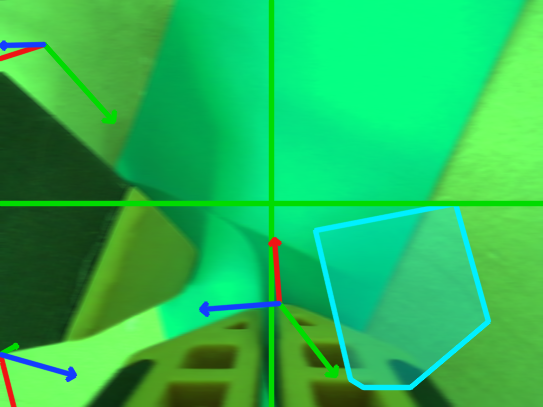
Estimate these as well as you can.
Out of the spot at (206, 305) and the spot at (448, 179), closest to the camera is the spot at (448, 179).
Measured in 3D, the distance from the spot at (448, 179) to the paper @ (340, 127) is 3.0 cm.
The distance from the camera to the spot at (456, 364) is 7.8 cm.
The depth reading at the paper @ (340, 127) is 8.9 cm.
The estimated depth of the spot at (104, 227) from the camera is 7.2 cm.
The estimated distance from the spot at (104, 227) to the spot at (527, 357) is 9.6 cm.
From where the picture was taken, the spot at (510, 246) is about 7.4 cm away.
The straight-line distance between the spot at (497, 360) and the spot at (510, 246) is 2.6 cm.
